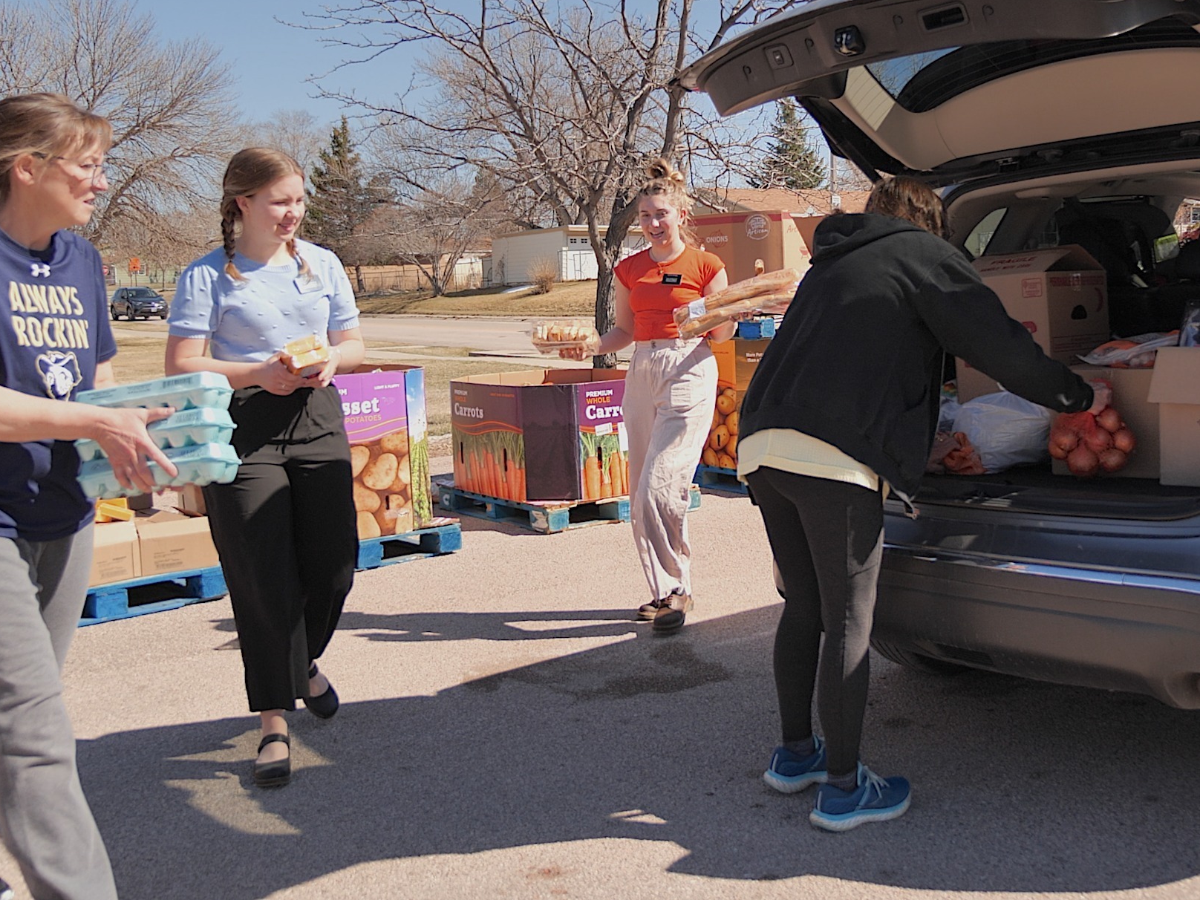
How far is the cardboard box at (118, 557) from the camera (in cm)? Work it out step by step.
Opposite edges: (114, 522), (114, 583)
Real span ≈ 29.3 cm
Apparent span = 583 - 522 = 61 px
Focal length ≈ 1170 px
Depth = focal length · real span / apparent span = 1170 · 29.3 / 61 = 562.0 cm
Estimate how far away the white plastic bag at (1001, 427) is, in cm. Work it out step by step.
Opposite edges: (952, 428), (1049, 428)
Real span ≈ 33.0 cm
Apparent span = 1049 - 952 = 97 px
Depth = focal length · real span / apparent span = 1170 · 33.0 / 97 = 398.0 cm
